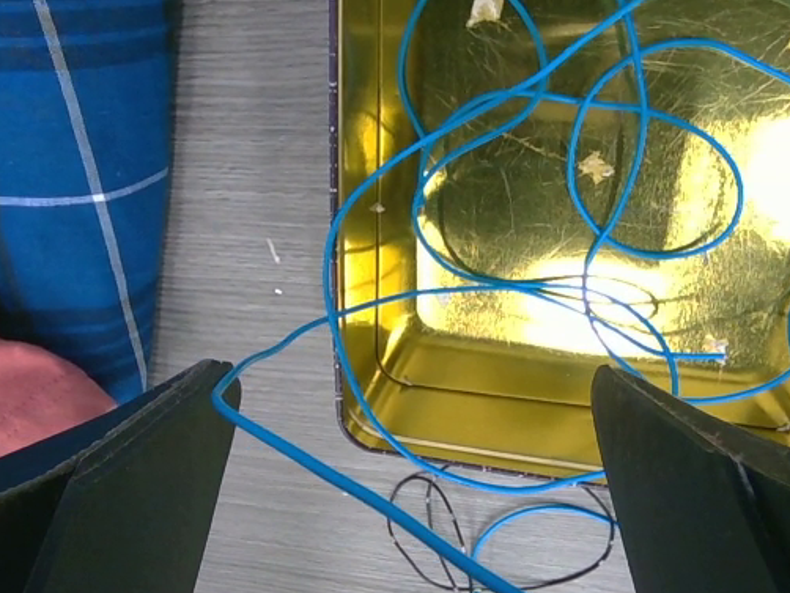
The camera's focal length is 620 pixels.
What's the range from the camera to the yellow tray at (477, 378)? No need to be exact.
24 cm.
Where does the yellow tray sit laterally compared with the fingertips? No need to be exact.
2 cm right.
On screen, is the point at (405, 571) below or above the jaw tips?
Below.
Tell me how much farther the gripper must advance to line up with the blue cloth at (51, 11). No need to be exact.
11 cm.
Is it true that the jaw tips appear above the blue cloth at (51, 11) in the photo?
No.
